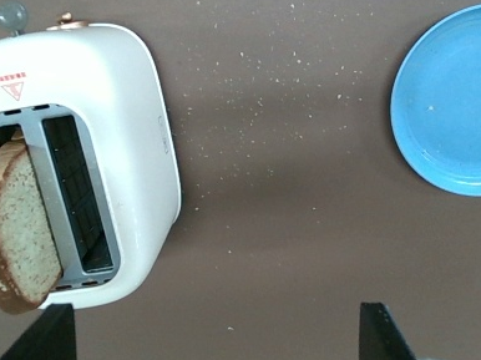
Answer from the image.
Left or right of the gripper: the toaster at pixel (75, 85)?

left

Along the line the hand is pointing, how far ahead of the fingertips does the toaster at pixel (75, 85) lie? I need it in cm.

18.5 centimetres

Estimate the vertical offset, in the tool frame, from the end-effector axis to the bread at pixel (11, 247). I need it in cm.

down 2.7 centimetres

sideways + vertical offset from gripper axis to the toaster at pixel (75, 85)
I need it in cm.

left 11.4 centimetres; up 7.9 centimetres

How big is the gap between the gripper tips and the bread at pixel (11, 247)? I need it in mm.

208 millimetres

